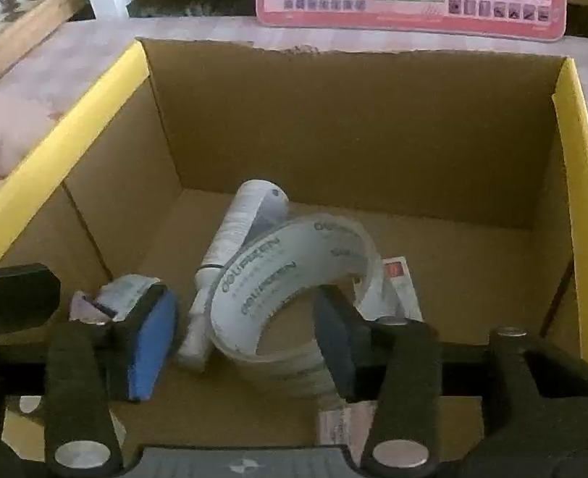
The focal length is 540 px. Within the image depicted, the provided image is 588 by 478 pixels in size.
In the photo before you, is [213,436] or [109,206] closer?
[213,436]

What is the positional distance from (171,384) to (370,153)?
16.6 centimetres

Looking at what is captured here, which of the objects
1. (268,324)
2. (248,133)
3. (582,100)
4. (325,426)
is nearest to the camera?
(582,100)

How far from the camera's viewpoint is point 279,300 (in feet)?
0.95

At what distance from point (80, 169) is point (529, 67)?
230 mm

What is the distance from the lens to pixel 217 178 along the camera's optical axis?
0.35m

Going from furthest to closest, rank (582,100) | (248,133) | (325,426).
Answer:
(248,133), (325,426), (582,100)

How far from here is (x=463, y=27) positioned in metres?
0.48

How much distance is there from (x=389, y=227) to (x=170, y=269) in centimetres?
13.6

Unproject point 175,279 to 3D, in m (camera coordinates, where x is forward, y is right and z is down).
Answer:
(0.319, -0.071, 0.025)

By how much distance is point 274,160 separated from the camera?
1.073ft

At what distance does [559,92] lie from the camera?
0.750 ft

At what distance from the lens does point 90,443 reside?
0.193ft

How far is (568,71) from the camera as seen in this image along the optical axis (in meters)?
0.22

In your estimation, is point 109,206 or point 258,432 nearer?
point 258,432

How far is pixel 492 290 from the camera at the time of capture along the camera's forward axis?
0.941 feet

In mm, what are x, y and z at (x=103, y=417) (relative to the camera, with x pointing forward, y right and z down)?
(66, -24, 24)

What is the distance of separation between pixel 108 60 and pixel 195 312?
1.244 ft

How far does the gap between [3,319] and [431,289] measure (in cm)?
22.9

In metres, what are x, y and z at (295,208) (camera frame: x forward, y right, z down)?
(0.347, 0.001, -0.019)

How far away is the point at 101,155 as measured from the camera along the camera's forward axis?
0.27 meters

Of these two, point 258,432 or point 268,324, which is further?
point 268,324

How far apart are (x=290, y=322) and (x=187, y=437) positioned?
0.269 ft
